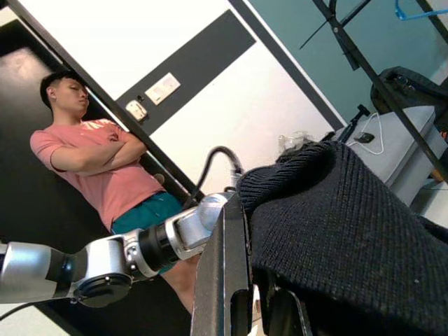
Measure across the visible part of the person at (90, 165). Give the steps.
Actual span ≈ 32.9 cm
Edges: (71, 184), (125, 131)
Apparent span = sqrt((125 - 71)^2 + (184 - 131)^2) = 76 px
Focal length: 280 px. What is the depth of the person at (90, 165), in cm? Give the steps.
Depth = focal length * actual span / apparent span = 280 * 32.9 / 76 = 121.2 cm
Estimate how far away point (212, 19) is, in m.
1.433
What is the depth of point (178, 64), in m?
1.380
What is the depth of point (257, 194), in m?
0.083
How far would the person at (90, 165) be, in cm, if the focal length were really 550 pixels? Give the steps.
Depth = focal length * actual span / apparent span = 550 * 32.9 / 76 = 238.1 cm
